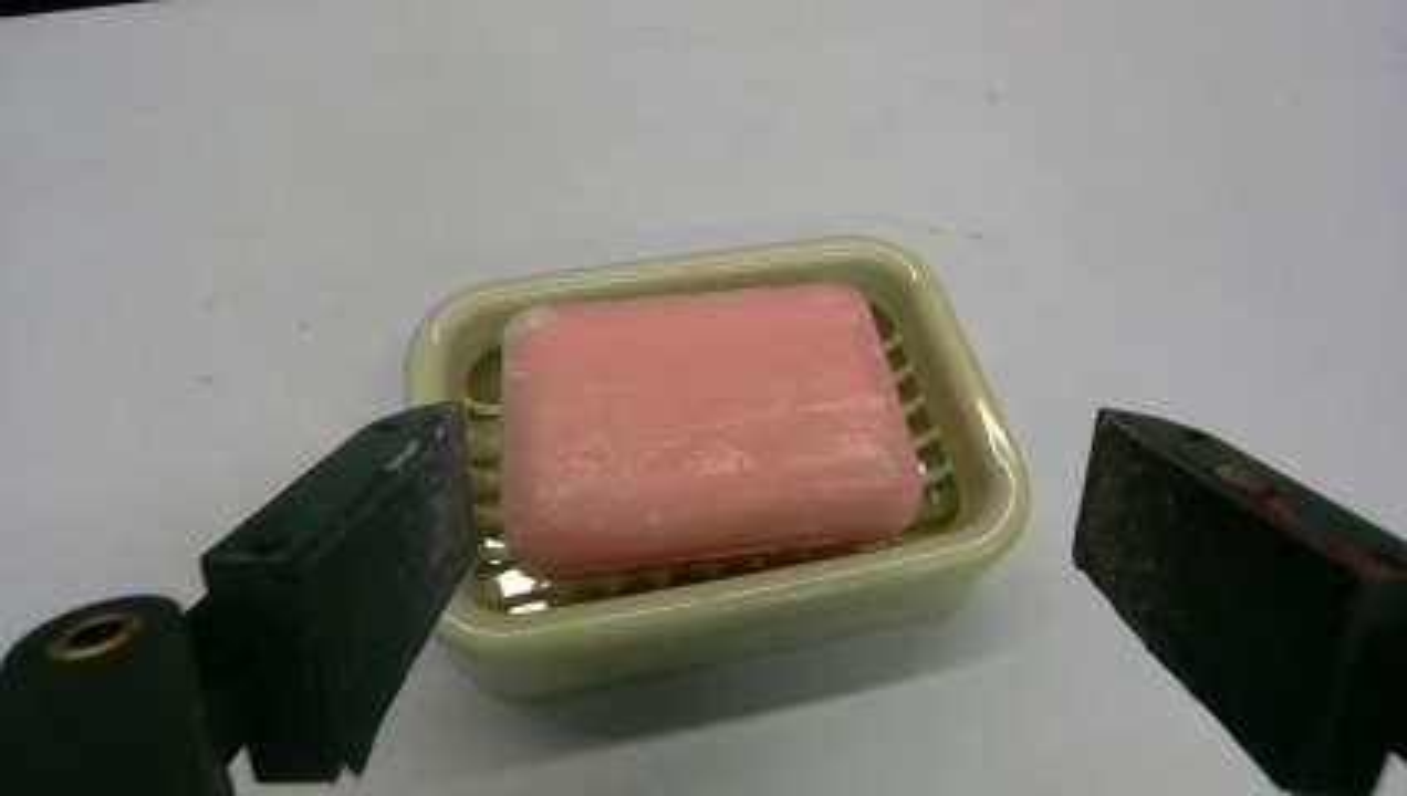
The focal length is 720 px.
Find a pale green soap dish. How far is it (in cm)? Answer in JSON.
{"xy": [545, 638], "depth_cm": 12.5}
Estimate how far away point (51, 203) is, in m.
0.21
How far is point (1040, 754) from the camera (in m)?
0.15
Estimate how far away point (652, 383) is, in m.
0.14
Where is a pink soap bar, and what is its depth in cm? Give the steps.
Location: (705, 432)
Edge pixels: (503, 447), (899, 408)
Span in the image = sqrt((899 - 503)^2 + (447 - 408)^2) = 398 px
Physical span ≈ 7.4 cm
Depth = focal length * physical span / span in the image = 720 * 7.4 / 398 = 13.4 cm
